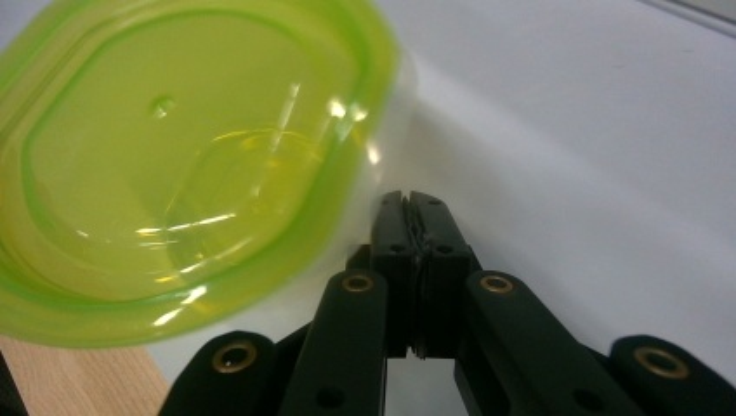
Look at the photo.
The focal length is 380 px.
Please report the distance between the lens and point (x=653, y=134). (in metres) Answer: Roughly 0.130 m
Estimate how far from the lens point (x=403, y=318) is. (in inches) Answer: Roughly 3.0 in
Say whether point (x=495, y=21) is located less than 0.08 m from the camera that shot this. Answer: Nope
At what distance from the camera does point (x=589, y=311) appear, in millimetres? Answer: Roughly 110 mm
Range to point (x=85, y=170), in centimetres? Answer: Roughly 16.0 cm
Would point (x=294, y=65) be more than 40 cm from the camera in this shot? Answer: Nope
